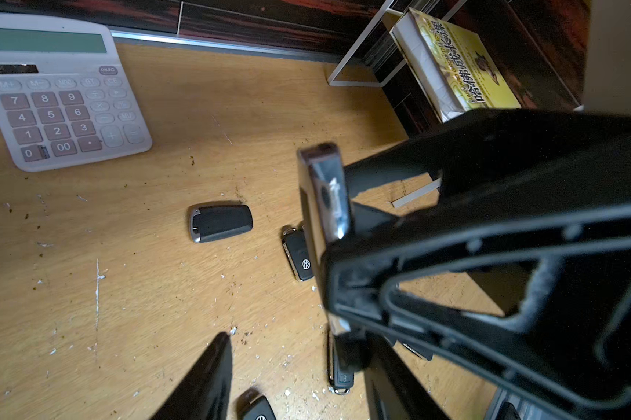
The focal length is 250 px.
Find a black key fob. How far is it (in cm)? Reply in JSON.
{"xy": [220, 222], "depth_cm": 29.8}
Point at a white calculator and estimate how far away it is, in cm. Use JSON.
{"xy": [54, 91], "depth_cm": 25.6}
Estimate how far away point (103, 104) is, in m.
0.276
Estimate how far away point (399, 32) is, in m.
0.375
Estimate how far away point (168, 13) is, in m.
0.379
